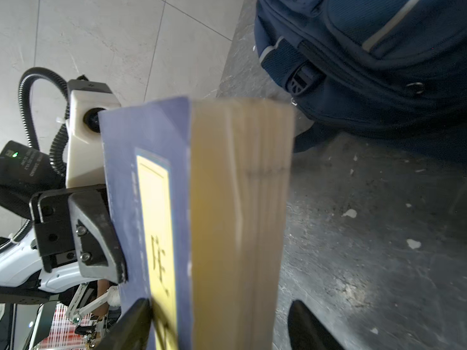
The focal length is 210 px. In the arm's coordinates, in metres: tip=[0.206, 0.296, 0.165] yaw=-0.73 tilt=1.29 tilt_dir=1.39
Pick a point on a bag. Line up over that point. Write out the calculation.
Bag: pixel (390, 68)
Spot straight below the gripper: (217, 308)
Gap right in the image ≈ 0.070 m
Gap up in the image ≈ 0.133 m
Image right, in the arm's axes = (cos(yaw), sin(yaw)) = (cos(-0.73), sin(-0.73)) = (0.745, -0.667)
Image up, in the arm's axes = (-sin(yaw), cos(yaw)) = (0.667, 0.745)
Move = gap right · image right + gap up · image up = 0.070 · (0.745, -0.667) + 0.133 · (0.667, 0.745) = (0.141, 0.052) m
Goal = tip + move = (0.206, 0.296) + (0.141, 0.052) = (0.347, 0.348) m
Distance to move = √(0.141² + 0.052²) = 0.150 m
Lined up before moving (within 0.02 m)? 0.150 ≥ 0.02, so no
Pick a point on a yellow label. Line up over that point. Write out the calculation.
Yellow label: pixel (149, 175)
Spot straight below the gripper: (217, 308)
Gap right in the image ≈ 0.024 m (measured in the arm's xy plane; from this camera angle, the point appears left of the landing spot)
Gap up in the image ≈ 0.040 m
Image right, in the arm's axes = (cos(yaw), sin(yaw)) = (cos(-0.73), sin(-0.73)) = (0.745, -0.667)
Image up, in the arm's axes = (-sin(yaw), cos(yaw)) = (0.667, 0.745)
Move = gap right · image right + gap up · image up = 0.024 · (0.745, -0.667) + 0.040 · (0.667, 0.745) = (0.045, 0.014) m
Goal = tip + move = (0.206, 0.296) + (0.045, 0.014) = (0.251, 0.310) m
Distance to move = √(0.045² + 0.014²) = 0.047 m
Lined up before moving (within 0.02 m)? 0.047 ≥ 0.02, so no
